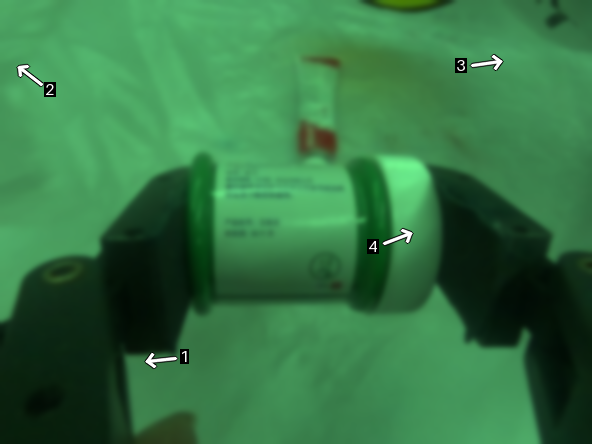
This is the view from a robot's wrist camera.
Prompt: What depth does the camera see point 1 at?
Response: Around 16.6 centimeters.

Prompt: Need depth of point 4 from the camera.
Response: It's 9.3 centimeters away.

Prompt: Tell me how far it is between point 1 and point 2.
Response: Best guess: 22.5 centimeters.

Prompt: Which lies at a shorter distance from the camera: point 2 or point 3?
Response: Point 2 is nearer the lens.

